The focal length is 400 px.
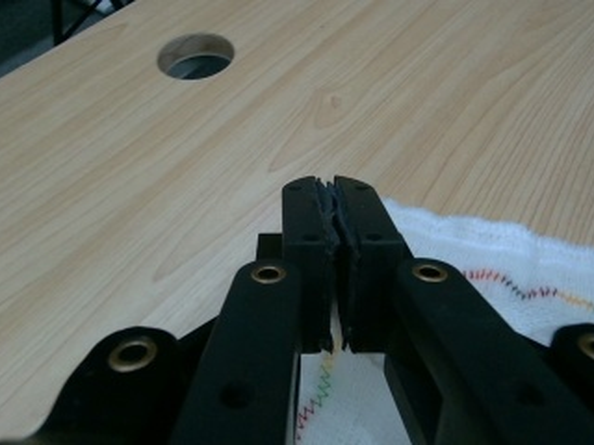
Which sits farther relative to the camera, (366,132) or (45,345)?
(366,132)

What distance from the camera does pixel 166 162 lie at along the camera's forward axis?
210 millimetres

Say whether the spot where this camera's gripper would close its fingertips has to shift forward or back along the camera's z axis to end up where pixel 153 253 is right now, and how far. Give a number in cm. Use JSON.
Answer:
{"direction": "forward", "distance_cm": 7.3}

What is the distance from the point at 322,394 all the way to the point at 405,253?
0.272 ft

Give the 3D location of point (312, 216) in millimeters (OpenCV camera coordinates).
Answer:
(4, -2, 96)

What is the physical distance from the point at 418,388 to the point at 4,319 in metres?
0.17

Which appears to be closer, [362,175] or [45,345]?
[45,345]

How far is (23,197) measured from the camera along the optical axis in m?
0.20

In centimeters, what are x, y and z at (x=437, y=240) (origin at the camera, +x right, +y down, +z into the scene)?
(6.2, 0.8, 17.8)

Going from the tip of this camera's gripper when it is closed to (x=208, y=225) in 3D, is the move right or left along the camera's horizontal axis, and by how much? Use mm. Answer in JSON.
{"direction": "left", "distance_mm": 46}

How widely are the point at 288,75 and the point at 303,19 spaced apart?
62 millimetres

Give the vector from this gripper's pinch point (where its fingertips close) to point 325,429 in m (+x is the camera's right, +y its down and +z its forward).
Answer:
(0.005, 0.077, 0.033)

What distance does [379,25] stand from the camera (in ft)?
0.90

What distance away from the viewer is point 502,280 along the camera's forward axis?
169mm

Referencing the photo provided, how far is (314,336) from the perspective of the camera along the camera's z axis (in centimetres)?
8.9

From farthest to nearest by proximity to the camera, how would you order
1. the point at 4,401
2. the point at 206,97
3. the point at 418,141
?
the point at 206,97
the point at 418,141
the point at 4,401

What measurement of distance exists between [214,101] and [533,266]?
0.609ft

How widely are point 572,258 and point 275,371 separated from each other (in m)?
0.17

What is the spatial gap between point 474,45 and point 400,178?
0.417 feet

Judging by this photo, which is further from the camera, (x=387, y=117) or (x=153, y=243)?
(x=387, y=117)

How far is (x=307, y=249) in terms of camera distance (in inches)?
3.36

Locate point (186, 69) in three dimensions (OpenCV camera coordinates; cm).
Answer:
(-7.3, -10.1, 26.6)

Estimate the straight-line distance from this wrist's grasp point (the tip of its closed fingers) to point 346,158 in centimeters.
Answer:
10.7

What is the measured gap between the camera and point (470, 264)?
0.17 metres

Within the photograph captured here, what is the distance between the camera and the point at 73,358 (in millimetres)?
155

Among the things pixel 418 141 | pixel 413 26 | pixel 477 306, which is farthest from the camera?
pixel 413 26

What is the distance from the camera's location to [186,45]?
0.900 feet
